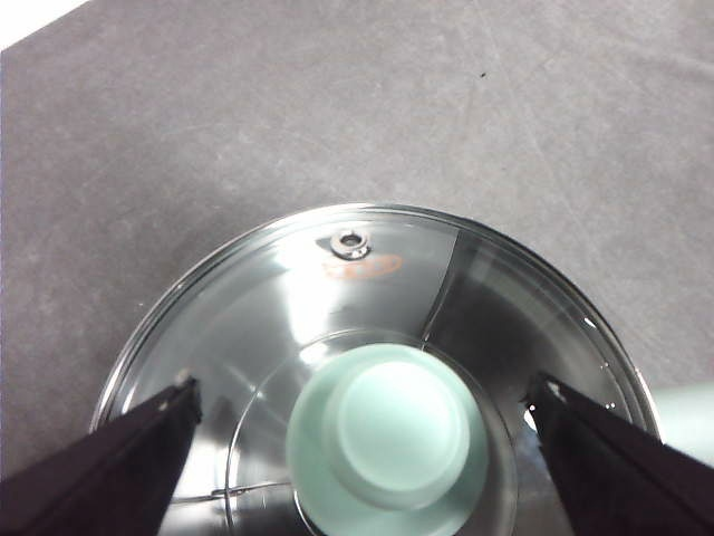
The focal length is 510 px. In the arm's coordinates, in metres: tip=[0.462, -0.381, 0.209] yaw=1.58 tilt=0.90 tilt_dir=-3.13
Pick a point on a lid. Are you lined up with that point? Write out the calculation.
Lid: pixel (324, 284)
Spot straight below the gripper: (369, 390)
Gap right in the picture ~ -0.017 m
Gap up in the picture ~ 0.052 m
Picture right, in the arm's axes = (cos(yaw), sin(yaw)) = (cos(1.58), sin(1.58)) = (-0.009, 1.000)
Picture up, in the arm's axes = (-sin(yaw), cos(yaw)) = (-1.000, -0.009)
Move = gap right * picture right + gap up * picture up = -0.017 * (-0.009, 1.000) + 0.052 * (-1.000, -0.009) = (-0.052, -0.017) m
Goal = tip + move = (0.462, -0.381) + (-0.052, -0.017) = (0.410, -0.398) m
Length of the move = sqrt((-0.052)**2 + (-0.017)**2) = 0.055 m
Lined up (within 0.02 m)? 0.055 >= 0.02, so no
